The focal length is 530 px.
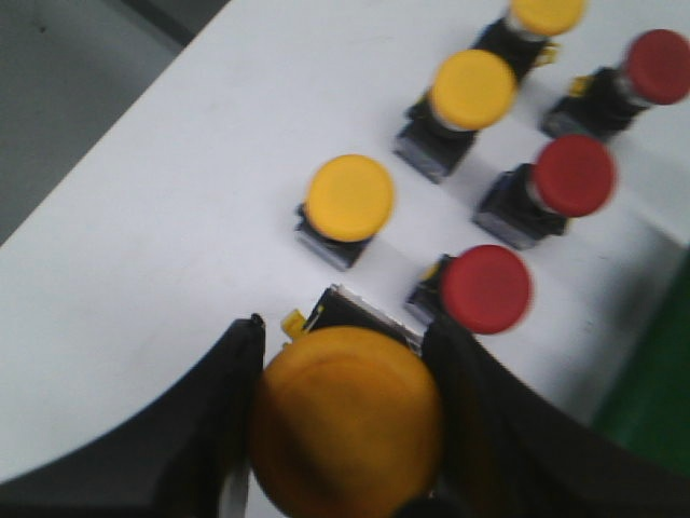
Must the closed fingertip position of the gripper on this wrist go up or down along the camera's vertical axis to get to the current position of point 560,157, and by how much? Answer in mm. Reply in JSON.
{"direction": "up", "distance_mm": 69}

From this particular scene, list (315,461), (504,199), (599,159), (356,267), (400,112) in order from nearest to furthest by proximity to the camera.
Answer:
(315,461)
(599,159)
(504,199)
(356,267)
(400,112)

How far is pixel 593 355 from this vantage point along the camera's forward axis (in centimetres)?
29.6

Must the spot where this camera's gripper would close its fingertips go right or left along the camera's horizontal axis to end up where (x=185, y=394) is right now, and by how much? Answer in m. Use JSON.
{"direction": "left", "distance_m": 0.024}

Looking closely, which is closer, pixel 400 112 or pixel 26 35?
pixel 400 112

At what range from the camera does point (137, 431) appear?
0.07 meters

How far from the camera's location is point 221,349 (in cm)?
9.6

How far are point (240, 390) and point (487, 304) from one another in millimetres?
154

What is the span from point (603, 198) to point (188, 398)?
21.4 cm

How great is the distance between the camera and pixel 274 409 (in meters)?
0.10

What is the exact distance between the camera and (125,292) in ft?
0.91

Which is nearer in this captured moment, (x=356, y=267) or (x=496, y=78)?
(x=496, y=78)

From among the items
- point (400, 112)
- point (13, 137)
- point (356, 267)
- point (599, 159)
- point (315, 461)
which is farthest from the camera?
point (13, 137)

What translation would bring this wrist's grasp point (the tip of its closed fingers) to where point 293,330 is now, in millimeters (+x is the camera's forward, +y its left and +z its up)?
(59, 17, 2)

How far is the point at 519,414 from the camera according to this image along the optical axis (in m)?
0.08

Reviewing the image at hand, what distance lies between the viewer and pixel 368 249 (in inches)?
11.69

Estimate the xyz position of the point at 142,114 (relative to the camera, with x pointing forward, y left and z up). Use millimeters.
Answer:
(299, 113, 68)

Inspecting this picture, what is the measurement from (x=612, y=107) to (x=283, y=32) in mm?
188

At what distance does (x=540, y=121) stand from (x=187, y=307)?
23.2cm

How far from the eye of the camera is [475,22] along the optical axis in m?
0.34

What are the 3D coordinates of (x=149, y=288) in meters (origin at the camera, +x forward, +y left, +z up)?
(0.279, 0.103, -0.027)

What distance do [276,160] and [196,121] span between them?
5.0cm

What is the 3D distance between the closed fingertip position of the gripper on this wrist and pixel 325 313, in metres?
0.05

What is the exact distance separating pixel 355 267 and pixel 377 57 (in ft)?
0.42

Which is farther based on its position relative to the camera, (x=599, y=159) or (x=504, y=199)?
(x=504, y=199)

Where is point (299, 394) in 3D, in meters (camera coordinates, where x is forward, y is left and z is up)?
(0.100, 0.009, -0.030)

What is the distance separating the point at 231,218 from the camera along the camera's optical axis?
0.957ft
